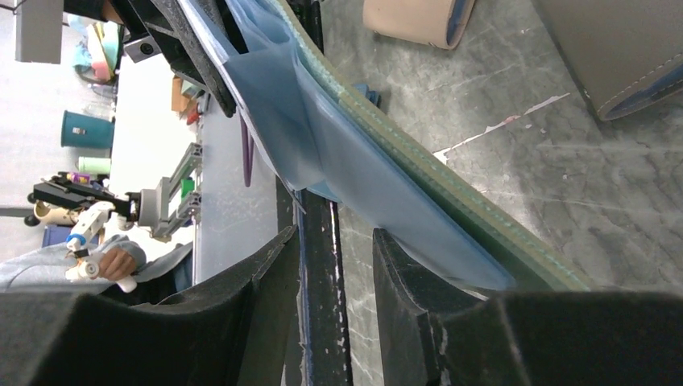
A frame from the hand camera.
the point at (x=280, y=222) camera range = 0.435 m
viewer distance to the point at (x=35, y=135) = 2.238 m
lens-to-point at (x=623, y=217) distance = 0.160 m
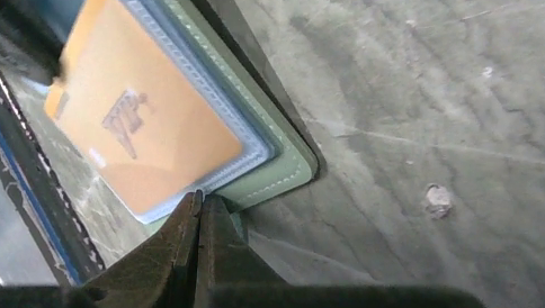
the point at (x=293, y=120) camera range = 0.117 m
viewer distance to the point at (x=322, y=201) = 0.123 m
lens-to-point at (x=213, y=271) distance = 0.084 m
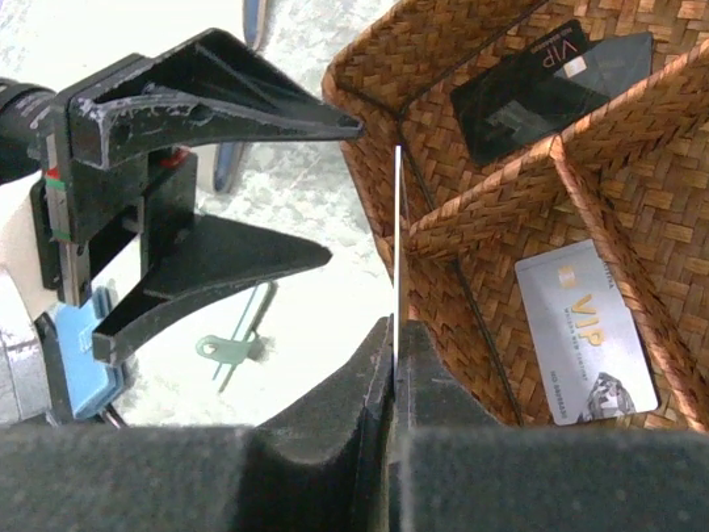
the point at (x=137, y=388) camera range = 0.531 m
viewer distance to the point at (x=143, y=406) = 0.524 m
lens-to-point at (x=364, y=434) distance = 0.077 m
